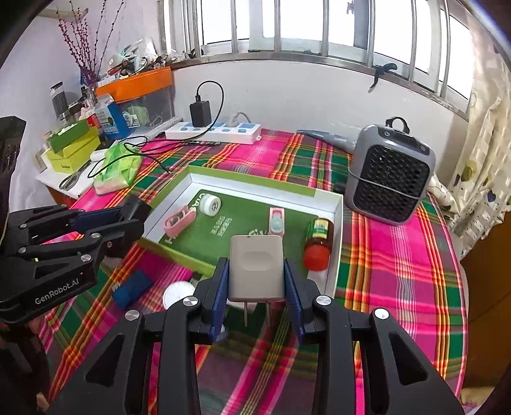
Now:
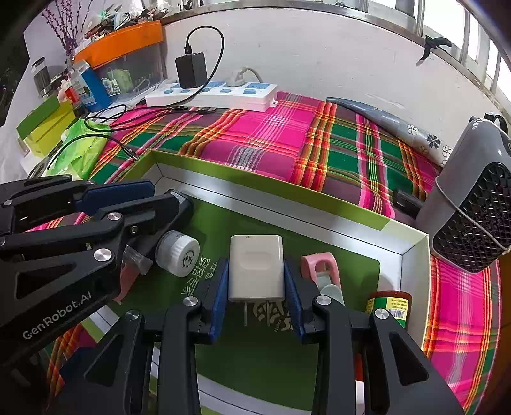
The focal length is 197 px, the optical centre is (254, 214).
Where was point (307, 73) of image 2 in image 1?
[284, 112]
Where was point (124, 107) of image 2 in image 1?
[144, 138]
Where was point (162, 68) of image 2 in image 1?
[171, 107]
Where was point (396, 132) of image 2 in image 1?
[344, 148]
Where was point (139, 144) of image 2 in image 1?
[169, 164]
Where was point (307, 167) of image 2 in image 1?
[276, 174]
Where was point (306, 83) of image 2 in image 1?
[284, 119]
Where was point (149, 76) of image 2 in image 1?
[162, 113]
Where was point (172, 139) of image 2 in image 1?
[194, 161]
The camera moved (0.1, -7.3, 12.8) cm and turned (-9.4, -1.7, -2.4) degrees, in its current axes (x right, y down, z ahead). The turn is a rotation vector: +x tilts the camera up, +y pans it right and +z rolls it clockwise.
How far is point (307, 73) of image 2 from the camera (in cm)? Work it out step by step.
Same point in image 1: (284, 112)
Lens distortion: too large to triangulate
Depth by eye ≈ 36.4 cm
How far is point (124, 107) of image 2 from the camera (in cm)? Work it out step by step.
Same point in image 1: (144, 138)
Lens distortion: too large to triangulate
Depth by eye ≈ 35.6 cm
